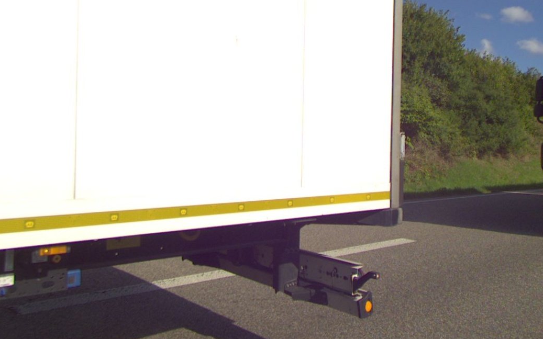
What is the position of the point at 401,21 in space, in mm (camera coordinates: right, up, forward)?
(820, 899, 3244)

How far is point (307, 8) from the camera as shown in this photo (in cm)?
275

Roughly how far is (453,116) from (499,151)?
4223 millimetres

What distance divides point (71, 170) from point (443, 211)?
37.5ft

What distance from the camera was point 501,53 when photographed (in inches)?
1754

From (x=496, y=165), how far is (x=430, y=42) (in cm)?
809

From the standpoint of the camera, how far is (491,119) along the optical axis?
31531 mm

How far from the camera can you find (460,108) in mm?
31123

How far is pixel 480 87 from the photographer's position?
34.4 meters

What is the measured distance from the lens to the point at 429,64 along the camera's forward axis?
32.9 m

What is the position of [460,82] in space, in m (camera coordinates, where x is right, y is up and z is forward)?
(11.75, 5.25, 32.20)

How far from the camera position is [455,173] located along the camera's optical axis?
83.3ft

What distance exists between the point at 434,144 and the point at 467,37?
9.87 m

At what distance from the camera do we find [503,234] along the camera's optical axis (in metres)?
9.04

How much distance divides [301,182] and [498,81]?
126 ft

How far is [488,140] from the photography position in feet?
96.2

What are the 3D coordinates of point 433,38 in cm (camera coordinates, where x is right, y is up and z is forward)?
(987, 768, 3144)
